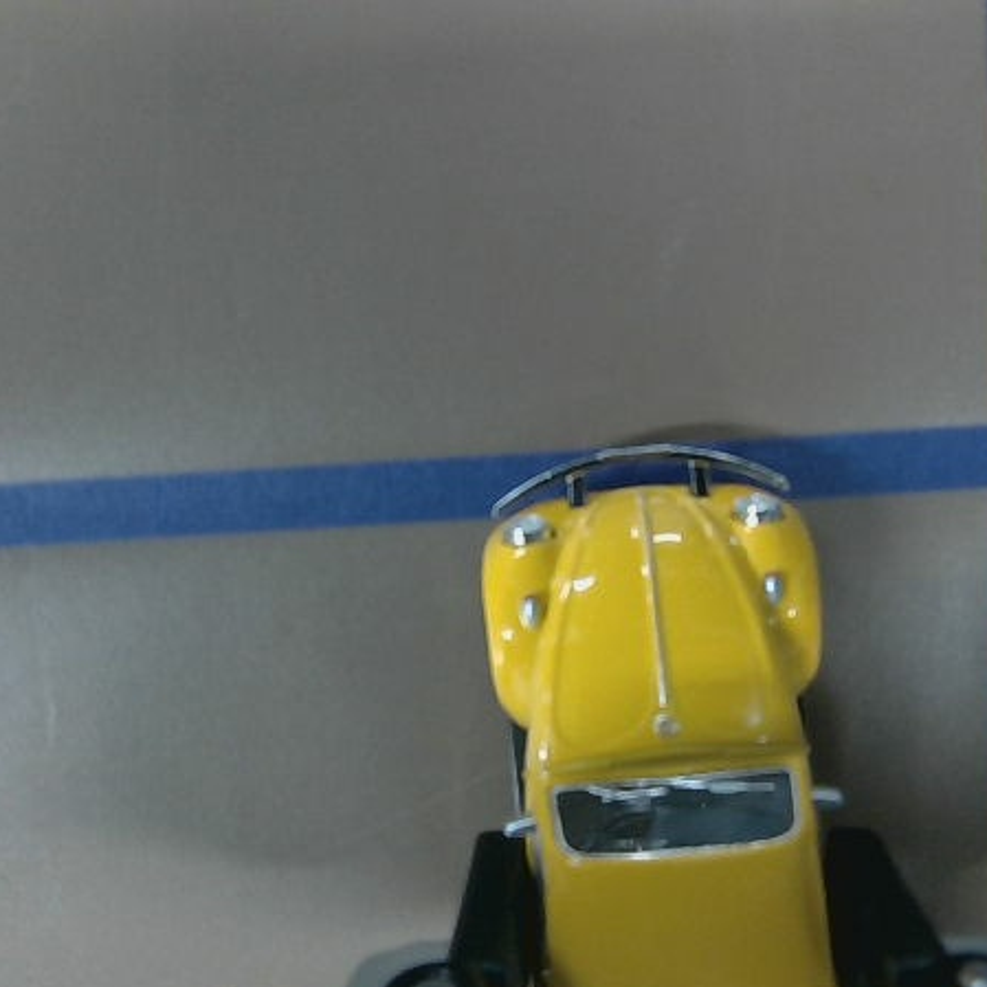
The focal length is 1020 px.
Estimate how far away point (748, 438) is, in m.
0.163
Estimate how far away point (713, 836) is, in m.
0.125
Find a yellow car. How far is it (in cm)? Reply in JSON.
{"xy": [656, 614], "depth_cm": 13.6}
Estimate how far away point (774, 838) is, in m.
0.125
